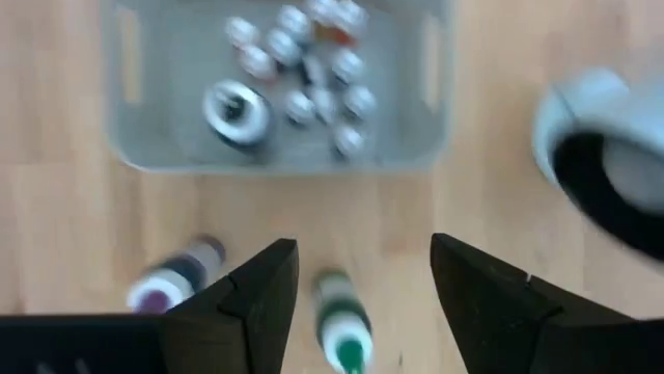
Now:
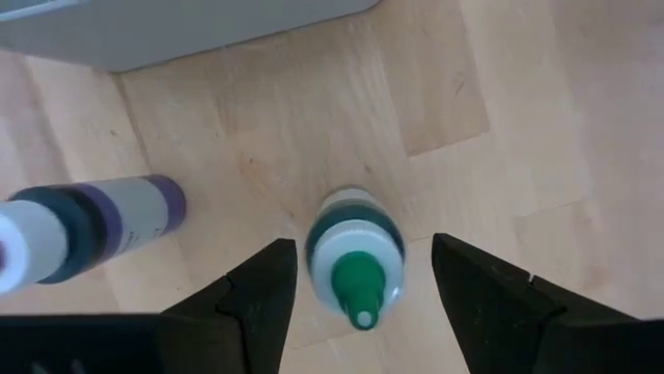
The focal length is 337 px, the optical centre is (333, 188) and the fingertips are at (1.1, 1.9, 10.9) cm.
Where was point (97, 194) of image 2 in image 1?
[193, 260]
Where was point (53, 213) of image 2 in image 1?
[182, 279]
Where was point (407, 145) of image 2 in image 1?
[382, 248]
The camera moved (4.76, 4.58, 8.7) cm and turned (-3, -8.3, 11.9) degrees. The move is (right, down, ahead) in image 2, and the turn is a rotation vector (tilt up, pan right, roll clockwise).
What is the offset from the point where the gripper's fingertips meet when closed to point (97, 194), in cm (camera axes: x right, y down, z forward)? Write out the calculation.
Same point in image 1: (193, 260)
Lens distortion: small
Without the rotation = (193, 260) rotated by (3, 8.3, -11.9) degrees = (263, 260)
Disparity in x = 263 - 97 = 166 px
Pixels from centre = 263 - 333 = -70 px
Depth = (focal length * move right - pixels from centre * move ahead) / disparity = (337 * 4.76 - (-70) * 8.7) / 166 = (1604.12 - (-609)) / 166 = 2213.12 / 166 = 13.3 cm
Right of the camera ~ -9.5 cm
Down from the camera ~ 0.3 cm
Offset = (right, down, depth) - fingertips = (-9.5, 0.3, 13.3) - (1.1, 1.9, 10.9) = (-10.6, -1.6, 2.4) cm
Between the fingers? no
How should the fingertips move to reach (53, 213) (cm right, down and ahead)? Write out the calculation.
Same point in image 1: (182, 279)
Lens distortion: small
Without the rotation = (182, 279) rotated by (3, 8.3, -11.9) degrees = (257, 279)
Disparity in x = 257 - 53 = 204 px
Pixels from centre = 257 - 333 = -76 px
Depth = (focal length * move right - pixels from centre * move ahead) / disparity = (337 * 4.76 - (-76) * 8.7) / 204 = (1604.12 - (-661.2)) / 204 = 2265.32 / 204 = 11.1 cm
Right of the camera ~ -9.4 cm
Down from the camera ~ 0.8 cm
Offset = (right, down, depth) - fingertips = (-9.4, 0.8, 11.1) - (1.1, 1.9, 10.9) = (-10.5, -1.1, 0.2) cm
Between the fingers? no
